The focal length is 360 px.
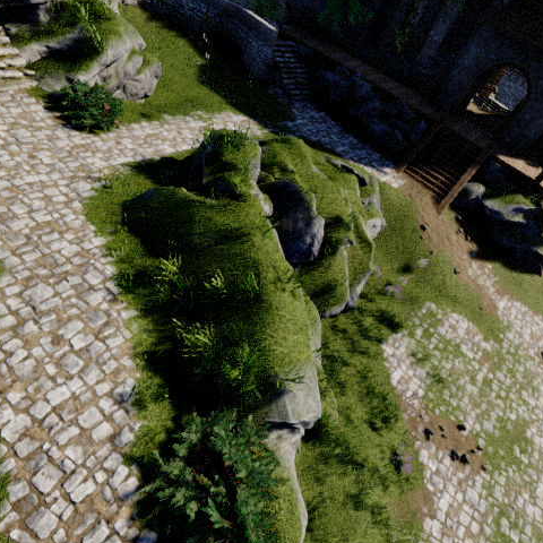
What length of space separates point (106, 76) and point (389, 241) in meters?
13.4

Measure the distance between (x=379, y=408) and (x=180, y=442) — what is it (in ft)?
23.1

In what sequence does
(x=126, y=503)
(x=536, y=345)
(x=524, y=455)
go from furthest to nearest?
(x=536, y=345) > (x=524, y=455) > (x=126, y=503)

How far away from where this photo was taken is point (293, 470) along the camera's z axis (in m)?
7.84

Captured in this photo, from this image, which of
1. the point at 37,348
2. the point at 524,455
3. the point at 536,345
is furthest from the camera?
the point at 536,345

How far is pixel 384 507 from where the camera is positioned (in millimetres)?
9266

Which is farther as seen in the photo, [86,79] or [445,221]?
[445,221]

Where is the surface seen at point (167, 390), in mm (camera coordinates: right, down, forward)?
(-2095, 2429, 7359)

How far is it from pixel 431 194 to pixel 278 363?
15368mm

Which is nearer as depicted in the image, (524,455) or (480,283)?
(524,455)

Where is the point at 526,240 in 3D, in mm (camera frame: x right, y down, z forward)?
(13932, -1681, 19542)

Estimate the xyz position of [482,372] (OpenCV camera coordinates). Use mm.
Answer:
(8370, 4024, 14168)

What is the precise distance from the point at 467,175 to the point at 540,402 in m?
11.5

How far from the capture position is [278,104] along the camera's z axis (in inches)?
785

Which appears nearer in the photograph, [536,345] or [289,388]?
[289,388]

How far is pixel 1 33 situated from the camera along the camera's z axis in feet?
39.8

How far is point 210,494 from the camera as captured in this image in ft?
19.4

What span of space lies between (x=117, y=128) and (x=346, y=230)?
9.02 m

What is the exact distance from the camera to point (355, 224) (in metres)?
13.7

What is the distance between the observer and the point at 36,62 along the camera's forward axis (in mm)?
12407

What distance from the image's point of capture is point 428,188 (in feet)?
63.5

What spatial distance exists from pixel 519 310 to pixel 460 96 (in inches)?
511

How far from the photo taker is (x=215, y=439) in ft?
21.4
